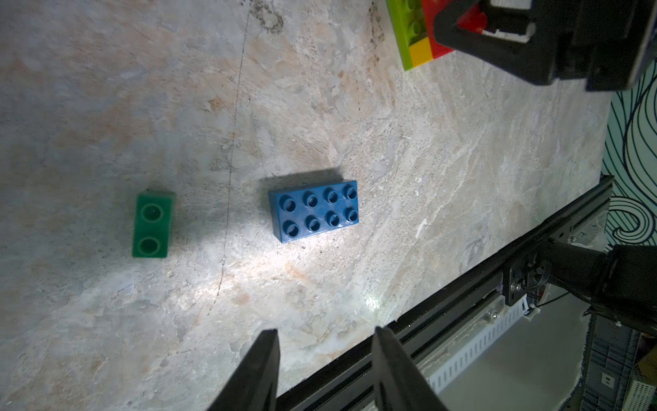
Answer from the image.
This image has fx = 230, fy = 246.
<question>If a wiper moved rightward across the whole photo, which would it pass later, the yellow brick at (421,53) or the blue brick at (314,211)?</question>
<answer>The yellow brick.</answer>
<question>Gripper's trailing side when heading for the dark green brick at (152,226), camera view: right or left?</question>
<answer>Right.</answer>
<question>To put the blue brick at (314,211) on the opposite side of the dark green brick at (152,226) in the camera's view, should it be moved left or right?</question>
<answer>Left.</answer>
